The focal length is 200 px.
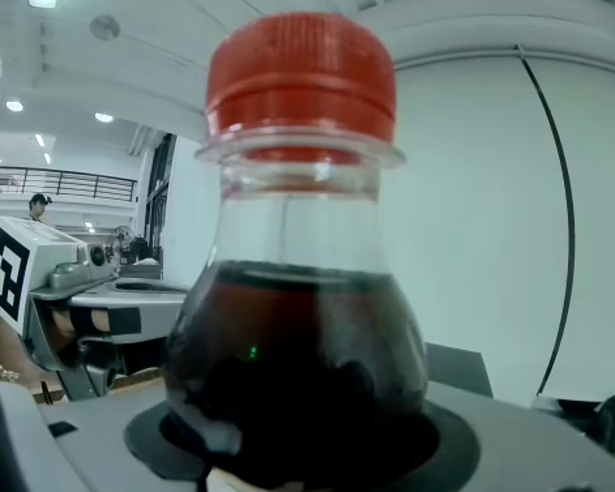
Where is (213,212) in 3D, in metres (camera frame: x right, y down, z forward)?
(-0.893, -0.345, 1.786)

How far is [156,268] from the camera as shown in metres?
1.89

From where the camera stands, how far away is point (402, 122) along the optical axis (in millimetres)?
950

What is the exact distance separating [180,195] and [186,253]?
34.01 inches

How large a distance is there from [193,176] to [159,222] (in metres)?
2.61

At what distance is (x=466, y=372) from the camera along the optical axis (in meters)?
0.28

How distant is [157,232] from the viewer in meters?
3.91

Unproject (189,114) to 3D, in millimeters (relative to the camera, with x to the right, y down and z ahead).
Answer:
(-1272, -1534, 1850)

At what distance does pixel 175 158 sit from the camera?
8.818 ft

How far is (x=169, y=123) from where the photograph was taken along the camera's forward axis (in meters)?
1.74

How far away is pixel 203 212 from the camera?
1.93 meters

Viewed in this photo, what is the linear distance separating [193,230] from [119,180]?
19.710 ft

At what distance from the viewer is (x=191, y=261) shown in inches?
79.57

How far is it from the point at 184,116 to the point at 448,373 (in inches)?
110.46
